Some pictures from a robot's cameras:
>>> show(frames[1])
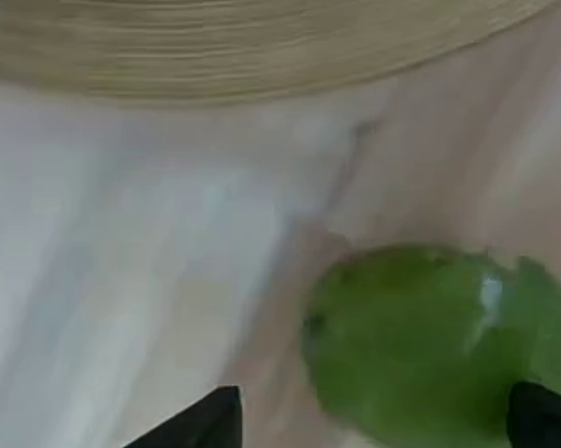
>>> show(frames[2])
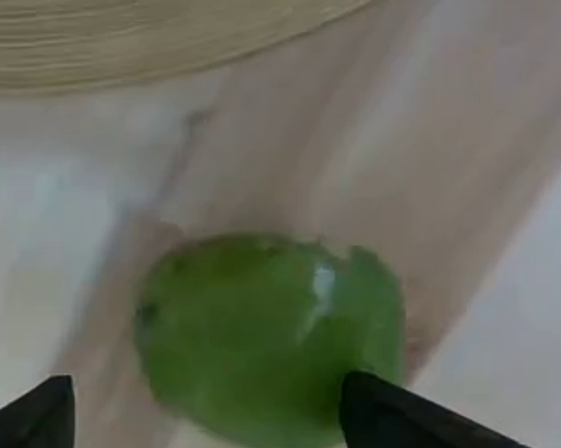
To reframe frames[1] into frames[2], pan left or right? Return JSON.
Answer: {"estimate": "right"}
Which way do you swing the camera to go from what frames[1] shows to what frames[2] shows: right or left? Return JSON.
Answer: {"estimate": "right"}
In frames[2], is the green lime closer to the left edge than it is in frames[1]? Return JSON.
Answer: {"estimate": "yes"}
